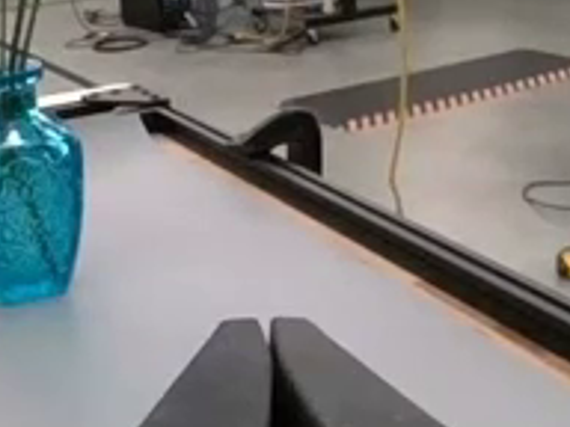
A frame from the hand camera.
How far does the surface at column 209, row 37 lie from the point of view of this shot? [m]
Depth: 5.95 m.
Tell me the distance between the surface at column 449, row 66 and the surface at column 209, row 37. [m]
That's roughly 1.55 m.
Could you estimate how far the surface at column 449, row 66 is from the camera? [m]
About 5.25 m from the camera.
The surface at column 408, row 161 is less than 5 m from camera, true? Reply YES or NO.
YES
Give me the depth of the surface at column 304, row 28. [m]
About 5.96 m from the camera.
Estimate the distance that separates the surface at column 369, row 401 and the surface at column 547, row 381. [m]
About 0.39 m, straight-line.
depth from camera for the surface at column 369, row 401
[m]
Depth: 0.08 m.
